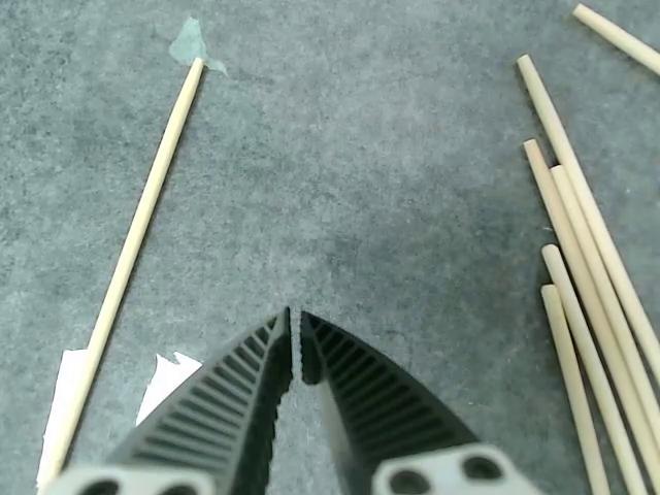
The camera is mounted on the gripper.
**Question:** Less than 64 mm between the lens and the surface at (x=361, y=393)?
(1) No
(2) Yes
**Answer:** (1) No

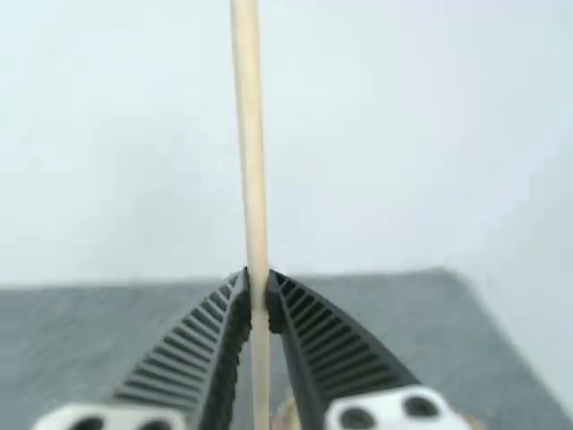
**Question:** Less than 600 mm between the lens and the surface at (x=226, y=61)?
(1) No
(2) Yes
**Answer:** (2) Yes

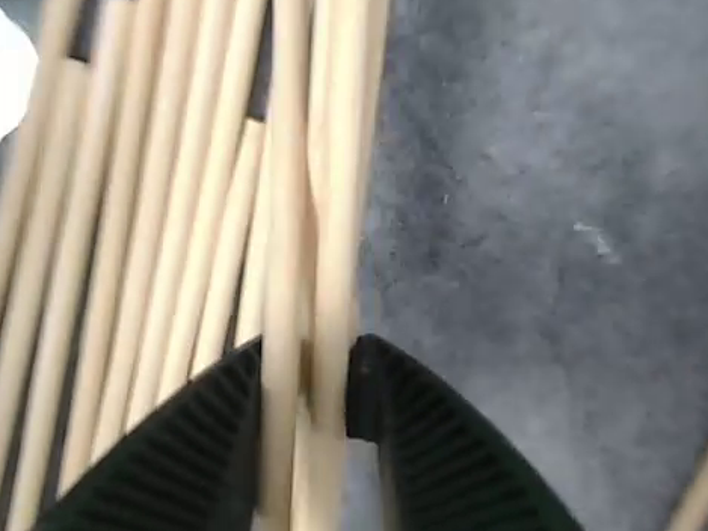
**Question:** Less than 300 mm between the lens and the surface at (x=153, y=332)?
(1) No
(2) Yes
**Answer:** (2) Yes

